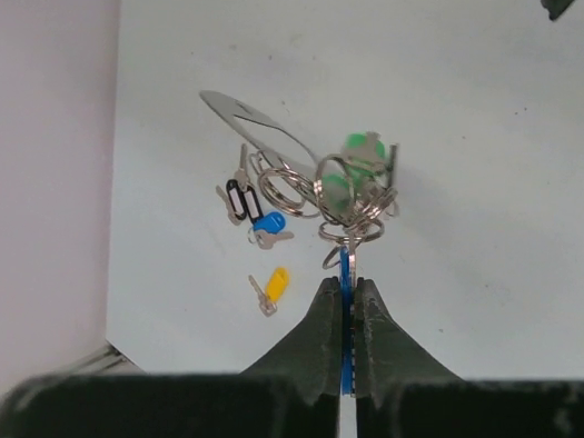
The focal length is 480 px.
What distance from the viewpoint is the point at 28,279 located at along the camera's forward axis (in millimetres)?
698

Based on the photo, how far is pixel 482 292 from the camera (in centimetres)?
40.3

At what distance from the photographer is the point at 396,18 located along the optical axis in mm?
398

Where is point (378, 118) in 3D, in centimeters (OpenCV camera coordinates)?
(8.0, -9.2, 43.0)

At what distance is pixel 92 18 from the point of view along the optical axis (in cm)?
61.3

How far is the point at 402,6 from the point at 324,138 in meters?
0.141

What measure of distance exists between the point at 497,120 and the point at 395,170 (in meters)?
0.102

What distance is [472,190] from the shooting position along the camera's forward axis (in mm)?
389

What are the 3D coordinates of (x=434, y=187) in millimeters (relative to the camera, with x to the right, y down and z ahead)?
(126, -28, 410)

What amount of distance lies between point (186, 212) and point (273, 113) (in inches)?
7.73

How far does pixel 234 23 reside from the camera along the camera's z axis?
513 mm

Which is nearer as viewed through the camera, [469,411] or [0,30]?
[469,411]

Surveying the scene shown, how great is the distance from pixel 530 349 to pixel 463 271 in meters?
0.087

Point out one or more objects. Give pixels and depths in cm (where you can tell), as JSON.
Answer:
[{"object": "pale grey keyring", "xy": [255, 126]}, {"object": "loose blue key", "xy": [269, 224], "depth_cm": 53.6}, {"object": "yellow key", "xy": [274, 285], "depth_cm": 55.9}]

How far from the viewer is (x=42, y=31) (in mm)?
580

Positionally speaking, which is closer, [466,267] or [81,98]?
[466,267]

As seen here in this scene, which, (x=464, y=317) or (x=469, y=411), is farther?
(x=464, y=317)

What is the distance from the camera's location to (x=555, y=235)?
1.160 feet
